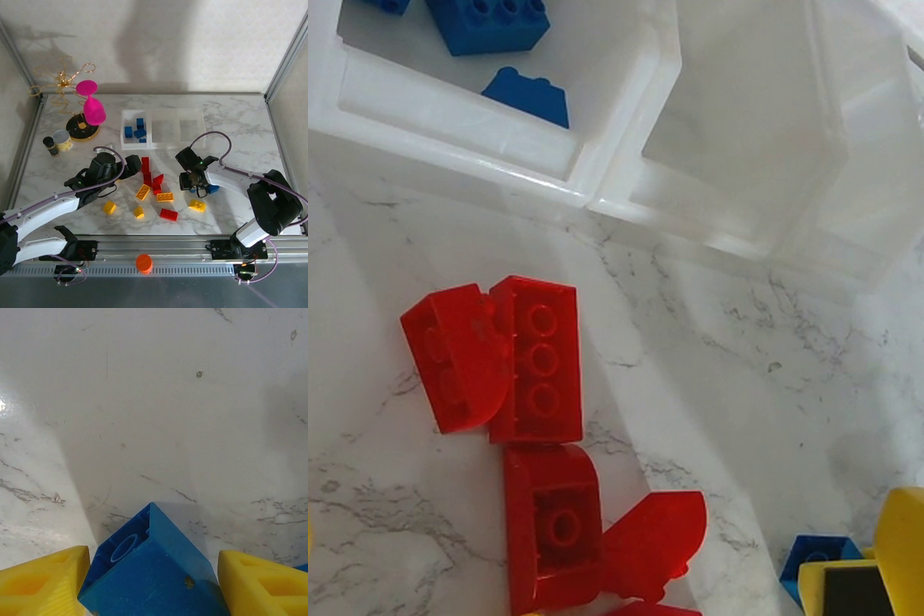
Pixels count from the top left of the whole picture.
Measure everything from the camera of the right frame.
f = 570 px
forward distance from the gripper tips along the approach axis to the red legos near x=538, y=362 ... 0.121 metres
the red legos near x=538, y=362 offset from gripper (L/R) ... left: 0.022 metres
